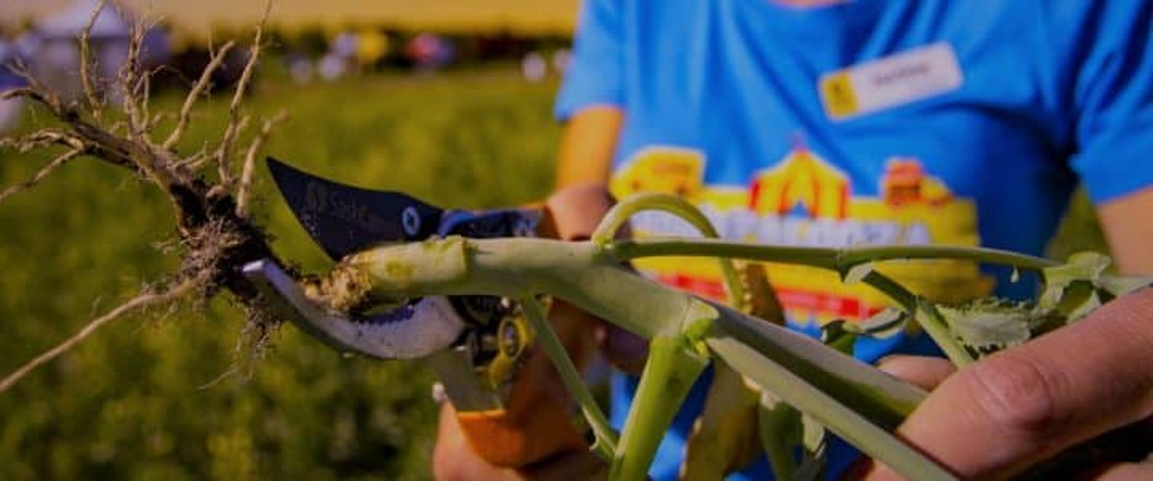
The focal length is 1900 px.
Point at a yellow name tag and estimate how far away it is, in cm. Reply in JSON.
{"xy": [891, 82], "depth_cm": 86.6}
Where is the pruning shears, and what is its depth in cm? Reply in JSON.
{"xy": [426, 321], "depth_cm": 66.1}
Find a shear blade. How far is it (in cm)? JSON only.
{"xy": [361, 332], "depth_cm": 62.6}
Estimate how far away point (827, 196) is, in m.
0.858
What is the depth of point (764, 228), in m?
0.867
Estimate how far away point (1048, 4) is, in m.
0.828
